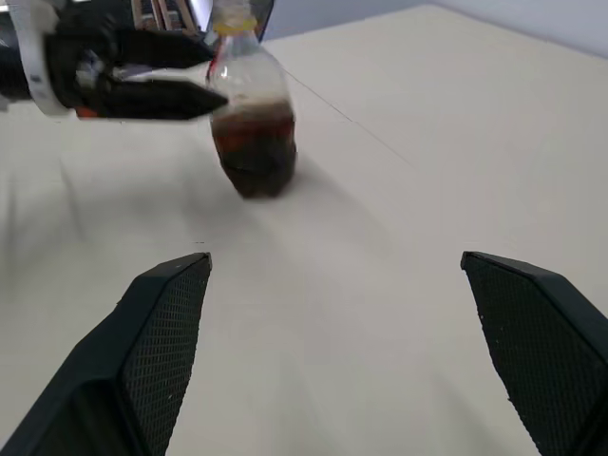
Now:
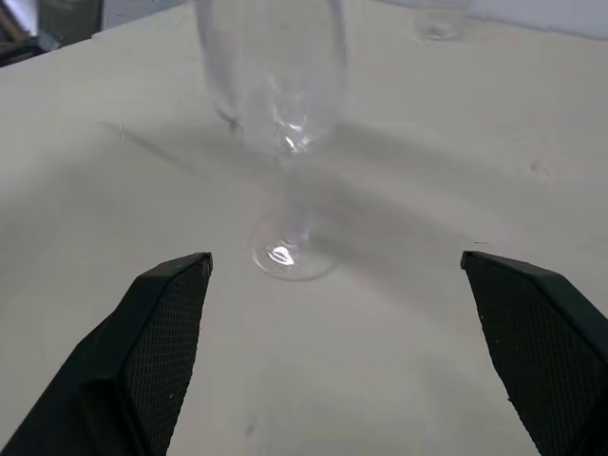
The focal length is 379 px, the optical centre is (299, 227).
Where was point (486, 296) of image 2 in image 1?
on the gripper
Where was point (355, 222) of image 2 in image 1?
hidden
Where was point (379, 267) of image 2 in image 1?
hidden
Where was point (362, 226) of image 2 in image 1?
hidden
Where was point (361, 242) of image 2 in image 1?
hidden
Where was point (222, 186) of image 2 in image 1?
[348, 250]
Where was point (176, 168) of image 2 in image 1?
[301, 212]
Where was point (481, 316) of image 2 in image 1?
on the gripper
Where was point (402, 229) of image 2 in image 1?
hidden
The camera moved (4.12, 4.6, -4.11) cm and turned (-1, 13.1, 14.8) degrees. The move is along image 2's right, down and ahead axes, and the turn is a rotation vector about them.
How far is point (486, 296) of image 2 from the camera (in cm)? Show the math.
Same point in image 1: it moves with the camera, so can't triangulate
Depth ≈ 9.1 cm
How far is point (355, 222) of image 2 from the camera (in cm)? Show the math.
Same point in image 1: hidden, so can't triangulate
Depth ≈ 28.7 cm
